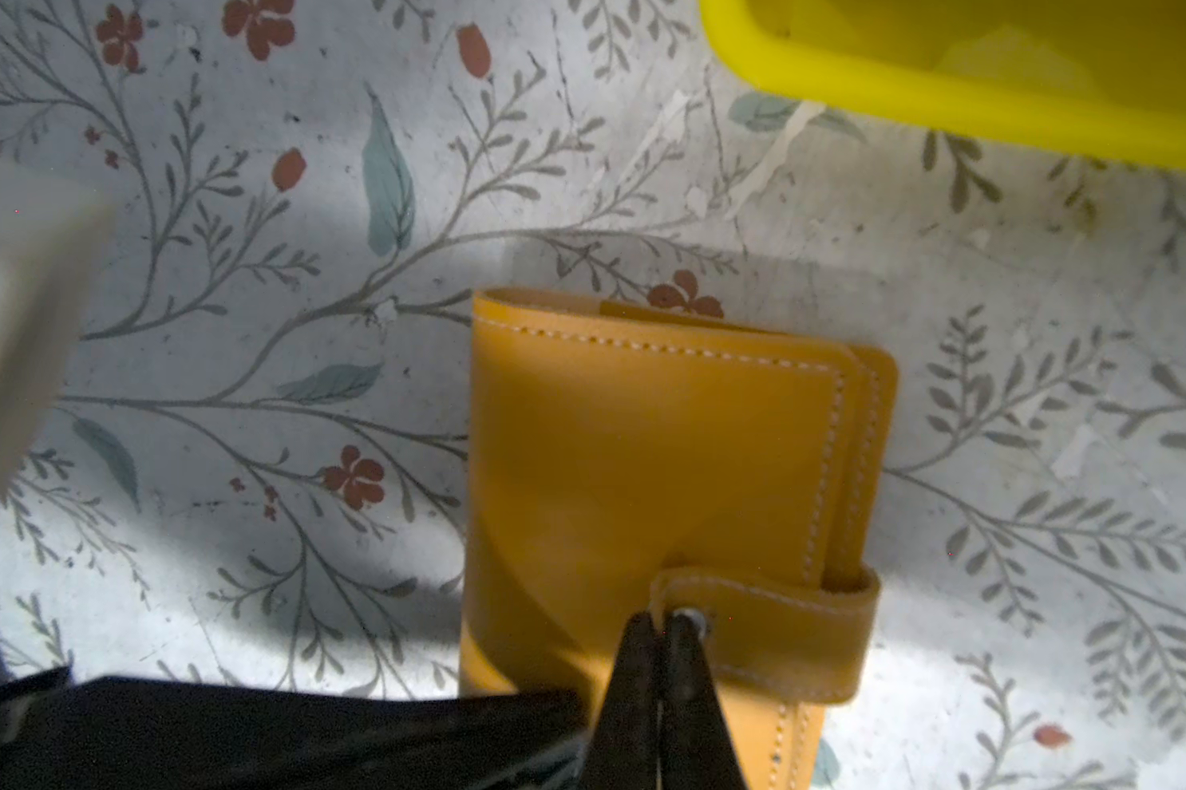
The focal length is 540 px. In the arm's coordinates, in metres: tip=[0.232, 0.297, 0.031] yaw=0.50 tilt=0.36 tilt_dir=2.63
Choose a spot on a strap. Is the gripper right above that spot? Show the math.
Strap: at (789, 635)
Going straight down, the gripper lands at: (681, 568)
Error right in the picture ≈ 0.022 m
Error up in the picture ≈ 0.001 m
Picture right, in the arm's axes = (cos(yaw), sin(yaw)) = (cos(0.50), sin(0.50)) = (0.878, 0.479)
Picture up, in the arm's axes = (-sin(yaw), cos(yaw)) = (-0.479, 0.878)
Move = error right * picture right + error up * picture up = 0.022 * (0.878, 0.479) + 0.001 * (-0.479, 0.878) = (0.019, 0.011) m
New position = tip + move = (0.232, 0.297) + (0.019, 0.011) = (0.251, 0.308) m
Length of the move = sqrt(0.019^2 + 0.011^2) = 0.022 m
Lined up (within 0.02 m)? 0.022 >= 0.02, so no
